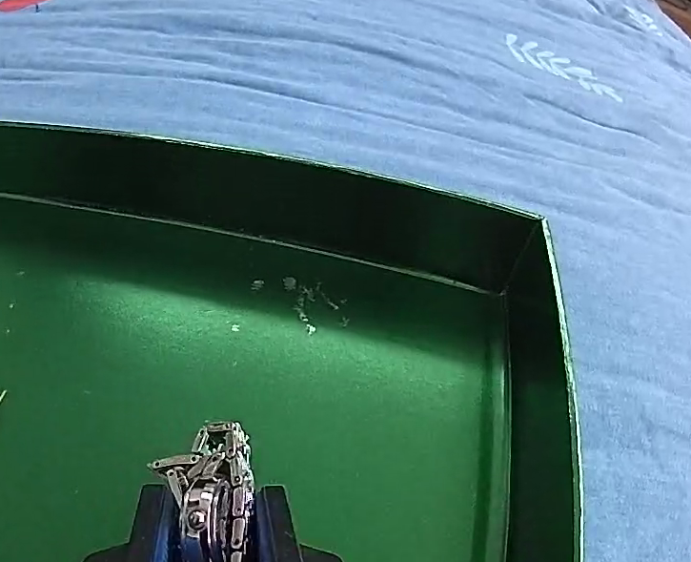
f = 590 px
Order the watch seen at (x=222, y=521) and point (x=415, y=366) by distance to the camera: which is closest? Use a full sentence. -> Looking at the watch seen at (x=222, y=521) and point (x=415, y=366), what sits nearer the lens is the watch seen at (x=222, y=521).
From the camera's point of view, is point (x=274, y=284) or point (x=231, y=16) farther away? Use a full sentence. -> In this photo, of point (x=231, y=16) and point (x=274, y=284), the more distant one is point (x=231, y=16).
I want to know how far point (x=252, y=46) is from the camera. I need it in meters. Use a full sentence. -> Point (x=252, y=46) appears at a camera distance of 0.315 meters.
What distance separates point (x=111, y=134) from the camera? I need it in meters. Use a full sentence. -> Point (x=111, y=134) appears at a camera distance of 0.170 meters.
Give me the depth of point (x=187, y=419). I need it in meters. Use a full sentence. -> The distance between the lens and point (x=187, y=419) is 0.141 meters.
